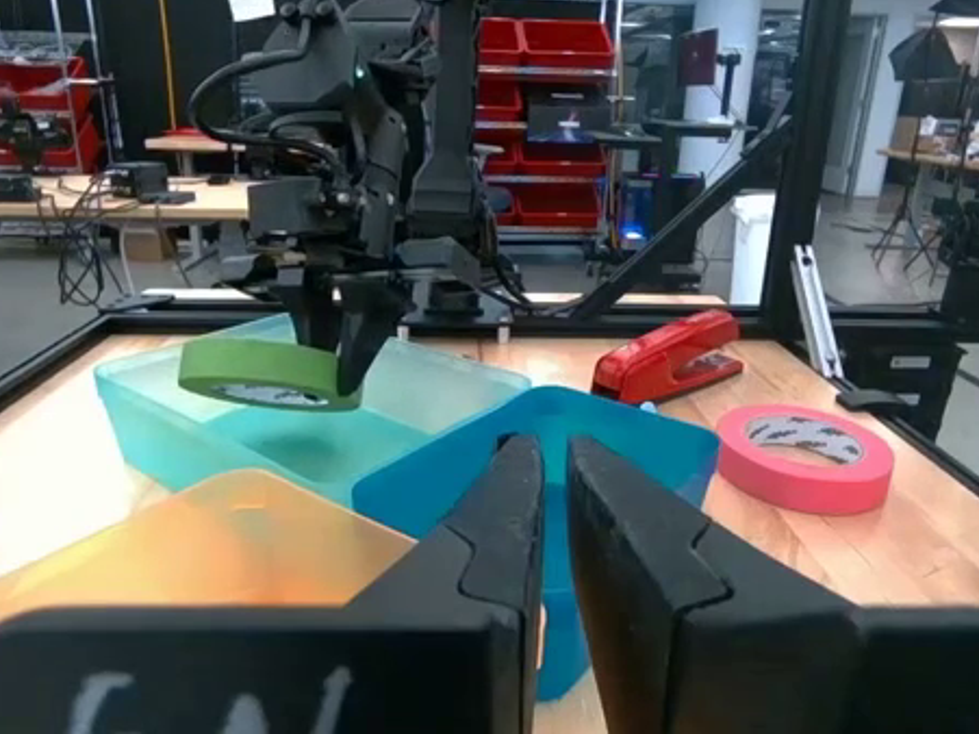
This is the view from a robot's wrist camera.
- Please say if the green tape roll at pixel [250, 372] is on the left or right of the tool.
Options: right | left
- left
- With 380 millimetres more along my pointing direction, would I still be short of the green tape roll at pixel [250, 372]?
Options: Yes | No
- No
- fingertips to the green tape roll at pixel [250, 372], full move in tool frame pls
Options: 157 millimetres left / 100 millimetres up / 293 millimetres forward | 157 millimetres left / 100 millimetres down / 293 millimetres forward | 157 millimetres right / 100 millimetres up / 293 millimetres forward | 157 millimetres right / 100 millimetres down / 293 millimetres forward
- 157 millimetres left / 100 millimetres down / 293 millimetres forward
